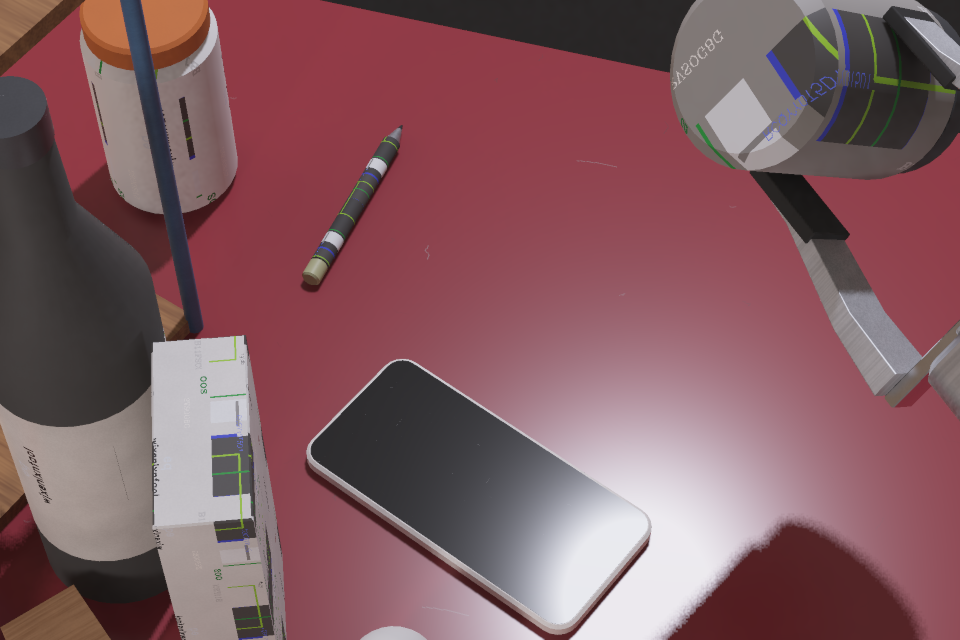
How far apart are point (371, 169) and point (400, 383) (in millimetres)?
139

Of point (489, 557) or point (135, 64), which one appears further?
point (489, 557)

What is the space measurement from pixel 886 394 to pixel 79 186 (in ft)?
1.637

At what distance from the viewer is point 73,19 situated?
1.177 m

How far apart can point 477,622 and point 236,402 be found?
0.202 metres

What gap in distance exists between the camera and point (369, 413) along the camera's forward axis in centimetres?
100.5

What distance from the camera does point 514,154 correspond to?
1115 millimetres

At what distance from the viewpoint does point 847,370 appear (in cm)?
102.9

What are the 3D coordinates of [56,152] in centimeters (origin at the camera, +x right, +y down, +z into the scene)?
(-15.6, -6.2, 75.2)

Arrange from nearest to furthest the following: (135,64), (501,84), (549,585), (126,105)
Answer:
(135,64), (549,585), (126,105), (501,84)

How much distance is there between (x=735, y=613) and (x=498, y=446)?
14.0 centimetres

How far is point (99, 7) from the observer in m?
1.006

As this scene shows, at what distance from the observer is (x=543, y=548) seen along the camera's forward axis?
960mm

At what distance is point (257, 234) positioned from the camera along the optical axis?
3.552 feet

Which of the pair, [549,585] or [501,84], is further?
[501,84]

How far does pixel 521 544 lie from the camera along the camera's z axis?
96.1cm

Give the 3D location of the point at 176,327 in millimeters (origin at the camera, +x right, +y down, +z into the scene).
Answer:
(-154, 4, 1035)

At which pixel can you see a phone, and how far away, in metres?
(480, 495), 0.977 metres
